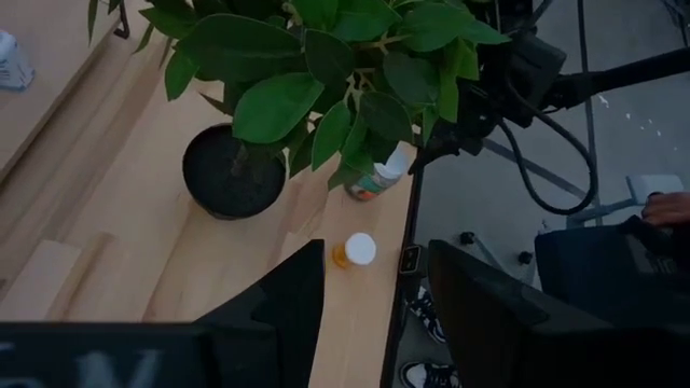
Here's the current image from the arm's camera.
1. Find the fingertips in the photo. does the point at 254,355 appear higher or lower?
Lower.
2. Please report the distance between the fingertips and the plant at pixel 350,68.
0.087 m.
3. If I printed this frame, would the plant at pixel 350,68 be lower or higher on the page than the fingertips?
Higher.
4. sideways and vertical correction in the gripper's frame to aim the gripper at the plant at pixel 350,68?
Left: 0.009 m, then up: 0.056 m.
